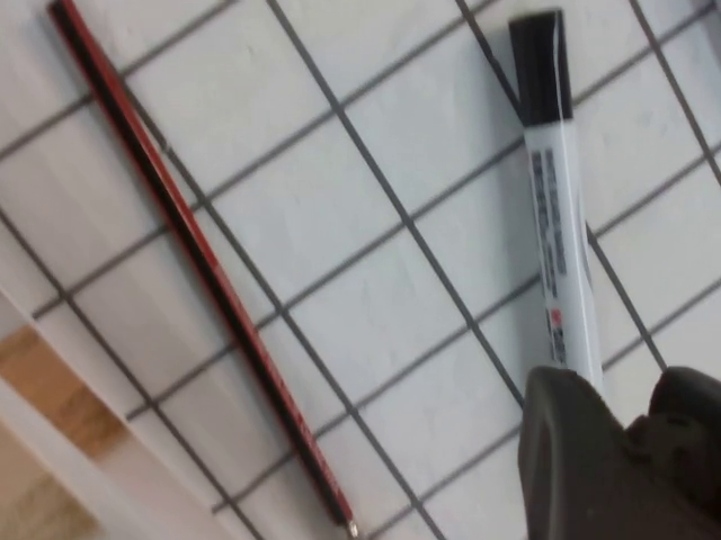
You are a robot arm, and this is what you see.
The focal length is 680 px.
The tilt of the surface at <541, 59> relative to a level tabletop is 29 degrees.
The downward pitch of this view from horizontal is 77 degrees.
